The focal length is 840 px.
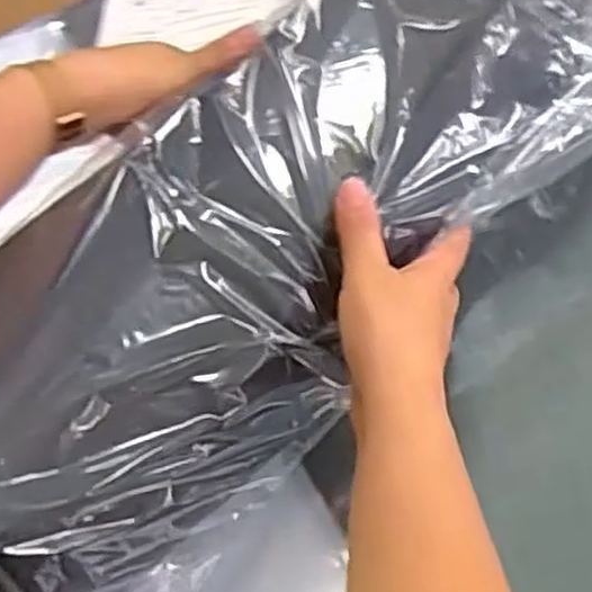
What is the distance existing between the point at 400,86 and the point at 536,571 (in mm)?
312

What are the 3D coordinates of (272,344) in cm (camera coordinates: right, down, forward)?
(-1.1, 2.4, 42.1)

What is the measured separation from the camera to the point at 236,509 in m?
0.454

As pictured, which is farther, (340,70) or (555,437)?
(555,437)

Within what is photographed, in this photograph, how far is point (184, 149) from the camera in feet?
1.528

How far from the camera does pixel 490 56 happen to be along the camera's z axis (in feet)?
1.540

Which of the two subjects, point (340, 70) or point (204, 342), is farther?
point (340, 70)

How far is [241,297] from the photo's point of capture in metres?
0.434

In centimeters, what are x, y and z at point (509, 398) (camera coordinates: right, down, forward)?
(14.4, 6.9, 56.0)

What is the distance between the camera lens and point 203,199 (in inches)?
17.69

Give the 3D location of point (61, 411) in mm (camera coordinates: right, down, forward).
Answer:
(-107, 52, 401)

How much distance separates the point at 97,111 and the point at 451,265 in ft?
0.735

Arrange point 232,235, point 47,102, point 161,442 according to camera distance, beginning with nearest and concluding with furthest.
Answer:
point 161,442 → point 232,235 → point 47,102

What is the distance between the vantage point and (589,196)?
2.173 feet

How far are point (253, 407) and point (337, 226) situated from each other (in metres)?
0.101

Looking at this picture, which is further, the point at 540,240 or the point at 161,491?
the point at 540,240

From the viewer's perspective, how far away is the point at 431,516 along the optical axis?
1.140 ft

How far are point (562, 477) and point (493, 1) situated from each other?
0.979ft

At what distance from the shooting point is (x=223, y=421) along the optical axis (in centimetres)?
41.1

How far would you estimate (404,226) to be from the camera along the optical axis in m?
0.459

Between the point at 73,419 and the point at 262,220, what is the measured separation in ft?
0.445

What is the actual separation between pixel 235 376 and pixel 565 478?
246 millimetres

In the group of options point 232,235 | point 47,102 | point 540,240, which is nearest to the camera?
point 232,235
